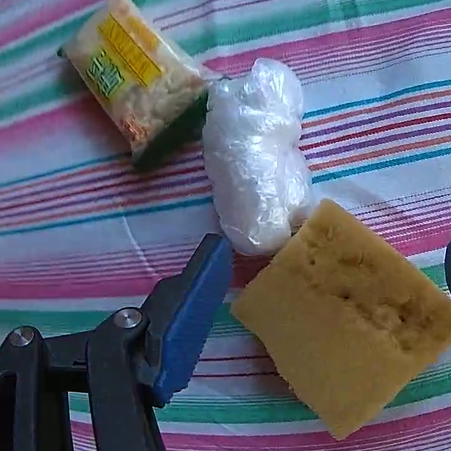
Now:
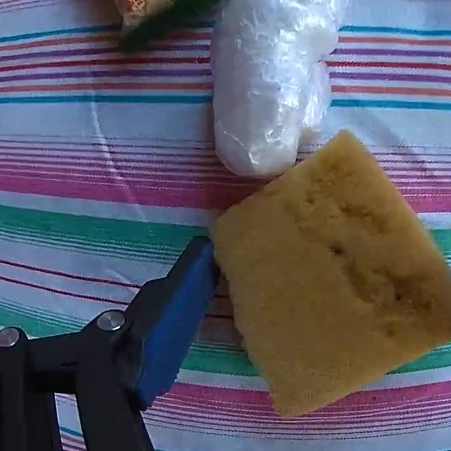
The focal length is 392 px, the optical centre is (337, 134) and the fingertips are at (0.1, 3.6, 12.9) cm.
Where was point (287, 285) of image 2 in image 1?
[311, 332]
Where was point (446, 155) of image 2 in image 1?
[422, 201]
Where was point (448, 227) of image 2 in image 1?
[438, 263]
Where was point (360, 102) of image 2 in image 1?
[336, 174]
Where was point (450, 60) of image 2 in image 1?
[408, 116]
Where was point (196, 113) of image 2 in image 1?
[208, 211]
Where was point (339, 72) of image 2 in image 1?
[313, 153]
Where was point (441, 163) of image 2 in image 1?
[419, 208]
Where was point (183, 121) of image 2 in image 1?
[199, 220]
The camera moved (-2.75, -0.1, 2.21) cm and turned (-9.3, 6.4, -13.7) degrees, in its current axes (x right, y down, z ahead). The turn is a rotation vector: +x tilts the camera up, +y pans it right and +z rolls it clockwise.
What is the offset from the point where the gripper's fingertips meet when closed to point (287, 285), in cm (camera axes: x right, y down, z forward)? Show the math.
Match in image 1: (311, 332)
Lens distortion: too large to triangulate
Estimated depth ~ 9.7 cm
Right of the camera ~ -1.3 cm
Down from the camera ~ 4.0 cm
From the fingertips = (right, down, depth) - fingertips = (-1.3, 4.0, 9.7) - (0.1, 3.6, 12.9) = (-1.4, 0.4, -3.2) cm
Between the fingers? maybe
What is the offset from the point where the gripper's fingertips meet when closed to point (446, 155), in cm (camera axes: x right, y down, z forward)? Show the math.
Match in image 1: (422, 201)
Lens distortion: small
Without the rotation = (422, 201) rotated by (9.3, -6.4, 13.7) degrees = (366, 149)
Parallax in x = 366 - 446 = -80 px
Pixels from centre = 366 - 337 = 29 px
Depth = (focal length * move right - pixels from centre * move ahead) / parallax = (392 * (-2.75) - 29 * 2.21) / (-80) = (-1078 - 64.09) / (-80) = -1142.09 / (-80) = 14.3 cm
Right of the camera = (x - centre x) * depth / focal length = (446 - 337) * 14.3 / 392 = 4.0 cm
Down from the camera = (y - centre y) * depth / focal length = (155 - 134) * 14.3 / 392 = 0.8 cm
From the fingertips = (right, down, depth) - fingertips = (4.0, 0.8, 14.3) - (0.1, 3.6, 12.9) = (3.9, -2.8, 1.4) cm
Between the fingers? no
